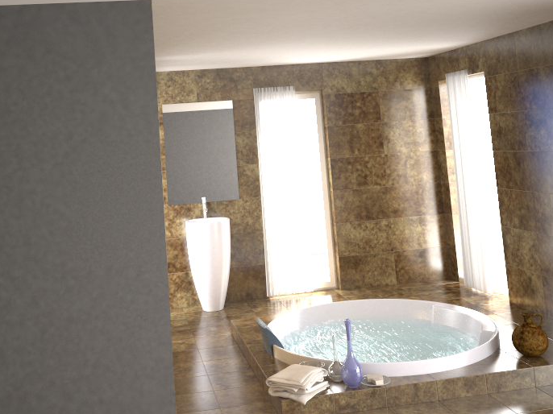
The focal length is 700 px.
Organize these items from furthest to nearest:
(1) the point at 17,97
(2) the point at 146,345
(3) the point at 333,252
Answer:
(3) the point at 333,252 → (2) the point at 146,345 → (1) the point at 17,97

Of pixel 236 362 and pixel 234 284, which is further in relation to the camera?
pixel 234 284

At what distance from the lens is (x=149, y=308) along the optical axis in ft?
12.2

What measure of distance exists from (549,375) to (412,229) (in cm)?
328

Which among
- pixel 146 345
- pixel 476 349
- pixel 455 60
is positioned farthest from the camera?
pixel 455 60

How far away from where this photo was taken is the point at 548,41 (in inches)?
228

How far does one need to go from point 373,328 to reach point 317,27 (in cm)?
258

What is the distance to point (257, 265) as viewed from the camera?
777cm

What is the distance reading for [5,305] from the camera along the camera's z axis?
3570 millimetres

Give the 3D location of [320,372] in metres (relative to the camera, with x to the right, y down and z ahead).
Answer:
(0.27, 1.01, 4.71)

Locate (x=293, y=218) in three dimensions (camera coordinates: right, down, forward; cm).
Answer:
(17, 11, 777)

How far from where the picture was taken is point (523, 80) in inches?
246

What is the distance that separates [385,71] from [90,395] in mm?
5339

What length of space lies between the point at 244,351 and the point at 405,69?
12.6 feet

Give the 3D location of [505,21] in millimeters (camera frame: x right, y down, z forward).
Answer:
(1831, -1477, 5528)

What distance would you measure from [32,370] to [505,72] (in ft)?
15.9

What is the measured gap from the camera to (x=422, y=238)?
26.7 feet

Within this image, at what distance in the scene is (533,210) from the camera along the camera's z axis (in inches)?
253

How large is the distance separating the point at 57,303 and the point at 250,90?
4.41m

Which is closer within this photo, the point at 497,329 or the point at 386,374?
the point at 386,374

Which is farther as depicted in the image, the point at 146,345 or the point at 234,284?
the point at 234,284

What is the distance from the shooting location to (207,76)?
747cm

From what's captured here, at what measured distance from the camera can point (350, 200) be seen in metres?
7.94
